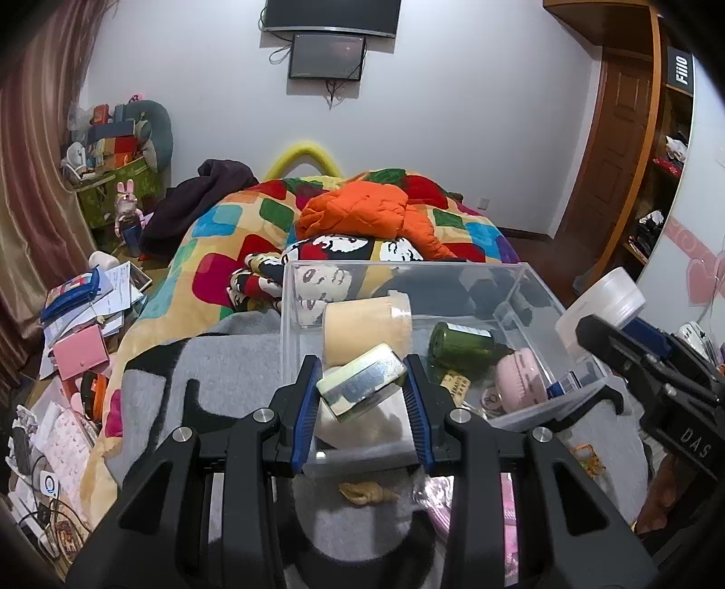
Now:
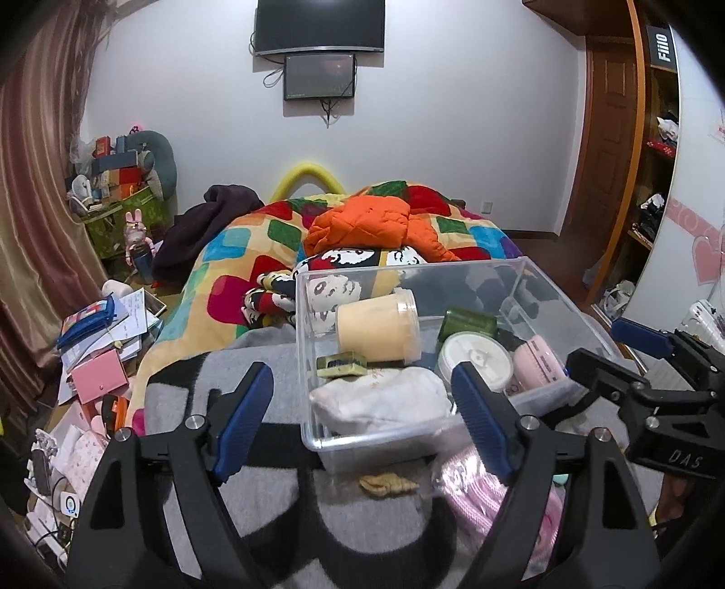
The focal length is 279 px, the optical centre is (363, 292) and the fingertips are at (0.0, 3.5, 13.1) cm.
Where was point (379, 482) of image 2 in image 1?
[359, 490]
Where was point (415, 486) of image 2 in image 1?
[396, 497]
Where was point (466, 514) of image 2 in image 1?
[446, 528]
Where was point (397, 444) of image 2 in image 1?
[382, 454]
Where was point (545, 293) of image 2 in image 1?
[539, 300]
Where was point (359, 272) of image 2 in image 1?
[351, 265]
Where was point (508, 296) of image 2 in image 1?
[503, 301]
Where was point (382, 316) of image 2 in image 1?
[374, 321]
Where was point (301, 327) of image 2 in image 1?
[286, 318]
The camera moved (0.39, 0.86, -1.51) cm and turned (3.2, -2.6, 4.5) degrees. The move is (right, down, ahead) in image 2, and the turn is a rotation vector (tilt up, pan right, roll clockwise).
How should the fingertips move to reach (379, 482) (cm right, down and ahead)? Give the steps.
In image 1: (359, 490)
Lens distortion: too large to triangulate
Depth by eye ≈ 15.6 cm
Right of the camera ≈ 1.1 cm
Down from the camera ≈ 12.8 cm
Offset = (right, down, depth) - fingertips = (1.1, 12.8, 15.6) - (0.0, 3.5, 13.1) = (1.1, 9.3, 2.5) cm
Between the fingers? no
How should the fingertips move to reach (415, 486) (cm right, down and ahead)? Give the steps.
In image 1: (396, 497)
Lens distortion: too large to triangulate
Depth by eye ≈ 15.3 cm
Right of the camera ≈ 3.5 cm
Down from the camera ≈ 13.1 cm
Offset = (right, down, depth) - fingertips = (3.5, 13.1, 15.3) - (0.0, 3.5, 13.1) = (3.5, 9.6, 2.2) cm
Between the fingers? no
